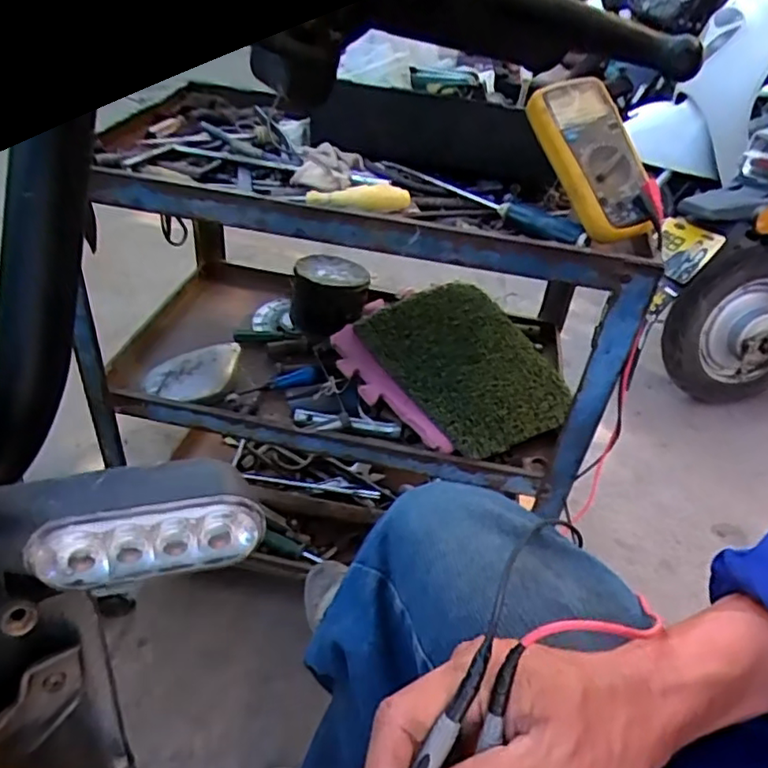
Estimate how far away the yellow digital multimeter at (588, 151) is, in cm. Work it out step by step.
Edges: (558, 83), (629, 239)
Real span ≈ 17.9 cm
Span in the image = √((629 - 558)² + (239 - 83)²) = 171 px
Focal length ≈ 620 px
Distance = focal length · real span / span in the image = 620 · 17.9 / 171 = 64.9 cm
